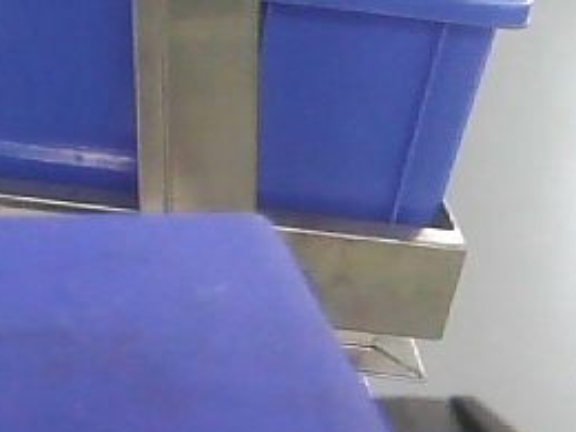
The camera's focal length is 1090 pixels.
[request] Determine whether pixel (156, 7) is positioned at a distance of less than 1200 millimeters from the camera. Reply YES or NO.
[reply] YES
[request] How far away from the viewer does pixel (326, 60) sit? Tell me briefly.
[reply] Estimated at 640 millimeters.
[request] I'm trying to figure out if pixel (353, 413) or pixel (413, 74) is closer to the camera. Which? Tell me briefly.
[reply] I'd say pixel (353, 413).
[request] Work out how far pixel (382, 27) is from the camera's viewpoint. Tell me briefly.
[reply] 636 millimeters, roughly.
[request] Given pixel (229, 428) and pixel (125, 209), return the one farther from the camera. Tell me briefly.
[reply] The farther one is pixel (125, 209).
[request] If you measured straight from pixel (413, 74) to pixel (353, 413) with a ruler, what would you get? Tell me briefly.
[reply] About 570 millimeters, straight-line.
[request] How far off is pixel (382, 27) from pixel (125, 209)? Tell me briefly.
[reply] Roughly 181 millimeters.
